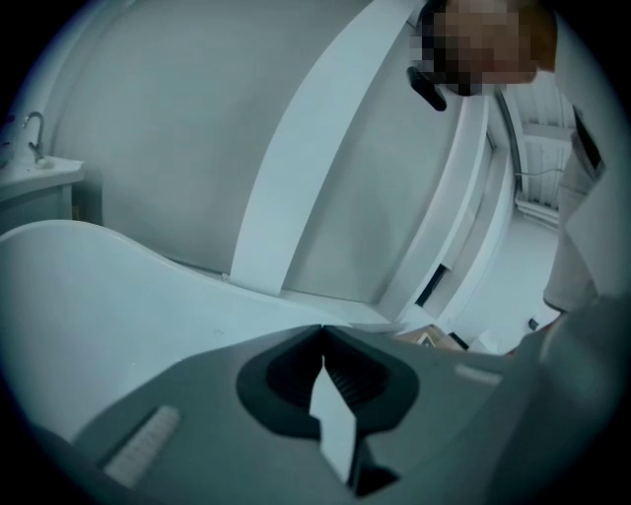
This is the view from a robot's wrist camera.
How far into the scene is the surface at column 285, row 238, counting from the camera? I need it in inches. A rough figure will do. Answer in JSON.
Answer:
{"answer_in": 20}
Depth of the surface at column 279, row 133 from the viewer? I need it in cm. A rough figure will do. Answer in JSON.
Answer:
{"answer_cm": 37}
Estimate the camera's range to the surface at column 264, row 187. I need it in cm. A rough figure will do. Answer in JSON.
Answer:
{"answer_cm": 43}
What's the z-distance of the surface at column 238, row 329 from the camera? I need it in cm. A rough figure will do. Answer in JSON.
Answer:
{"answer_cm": 53}
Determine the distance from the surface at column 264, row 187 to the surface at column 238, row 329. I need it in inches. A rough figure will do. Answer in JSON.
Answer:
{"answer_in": 22}
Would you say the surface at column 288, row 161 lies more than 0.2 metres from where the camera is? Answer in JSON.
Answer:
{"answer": true}
